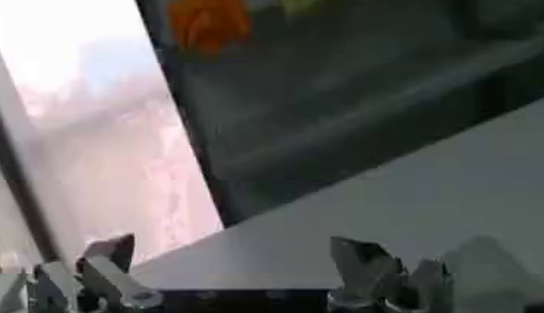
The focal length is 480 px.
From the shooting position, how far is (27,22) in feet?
5.136

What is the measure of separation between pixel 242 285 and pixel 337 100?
96.0cm

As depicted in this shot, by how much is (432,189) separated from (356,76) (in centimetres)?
105.4

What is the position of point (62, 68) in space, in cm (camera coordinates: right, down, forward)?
(-74.9, -31.5, 162.1)

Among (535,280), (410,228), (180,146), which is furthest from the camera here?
(180,146)

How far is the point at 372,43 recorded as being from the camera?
1.595 m

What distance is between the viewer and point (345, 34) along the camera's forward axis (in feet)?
5.151

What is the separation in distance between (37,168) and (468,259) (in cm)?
162.7

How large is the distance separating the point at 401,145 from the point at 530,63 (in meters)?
0.429

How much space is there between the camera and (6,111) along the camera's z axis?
5.330 ft

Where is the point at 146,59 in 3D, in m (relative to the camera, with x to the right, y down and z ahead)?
(-0.445, -0.344, 1.651)

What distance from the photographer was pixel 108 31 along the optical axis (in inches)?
63.53

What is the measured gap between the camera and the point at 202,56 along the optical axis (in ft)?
4.887

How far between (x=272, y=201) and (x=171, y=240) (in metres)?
0.478

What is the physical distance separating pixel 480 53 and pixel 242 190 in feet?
2.599

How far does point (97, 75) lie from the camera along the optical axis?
5.397 feet

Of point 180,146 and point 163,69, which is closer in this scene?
point 163,69

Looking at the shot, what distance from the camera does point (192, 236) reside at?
1836 millimetres

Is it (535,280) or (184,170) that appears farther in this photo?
(184,170)

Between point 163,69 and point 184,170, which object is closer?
point 163,69

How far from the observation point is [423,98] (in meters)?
1.244

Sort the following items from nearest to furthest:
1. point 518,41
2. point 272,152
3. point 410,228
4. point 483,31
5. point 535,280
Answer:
point 535,280 < point 410,228 < point 272,152 < point 518,41 < point 483,31

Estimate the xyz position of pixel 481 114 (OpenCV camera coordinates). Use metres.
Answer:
(0.680, -0.141, 1.691)
